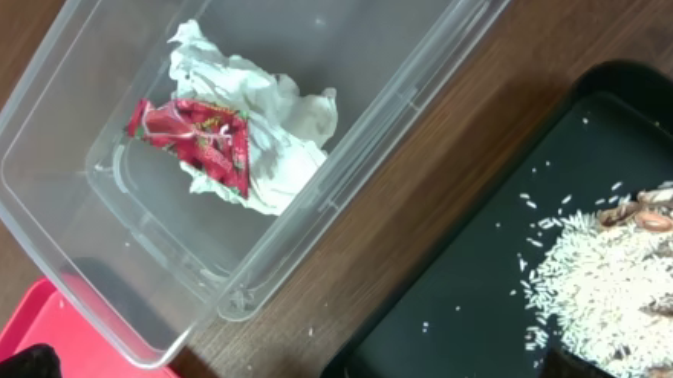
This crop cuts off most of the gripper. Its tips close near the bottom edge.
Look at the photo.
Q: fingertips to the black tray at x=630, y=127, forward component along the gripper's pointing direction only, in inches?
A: 8.1 inches
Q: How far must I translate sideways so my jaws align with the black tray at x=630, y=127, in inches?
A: 7.6 inches right
